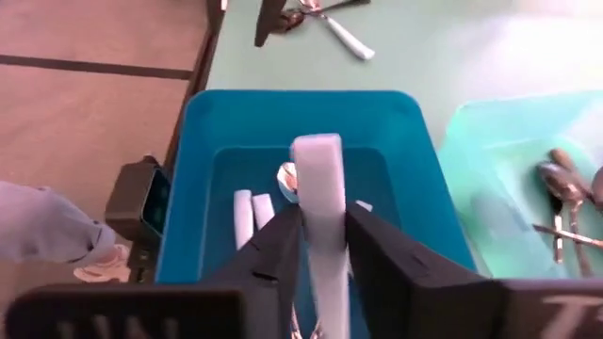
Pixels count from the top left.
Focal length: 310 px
Which lies at the greater depth: pixel 181,222 or pixel 434,55? Pixel 434,55.
Which lies at the greater depth: pixel 179,73 or pixel 472,303? Pixel 179,73.
Which lies at the greater depth: pixel 270,72 or pixel 174,17? Pixel 174,17.
how far is pixel 134,166 from pixel 434,55 in real life
Give it in cm. ~37.3 cm.
What's the camera's distance to pixel 134,166? Give it in cm. ~22.2 cm.
How much is the distance from pixel 181,222 to pixel 179,73? Give it in cm. ~161.2 cm.
Please determine how far apart pixel 174,17 and pixel 270,72 are. Give it in cm. ~191.0 cm.
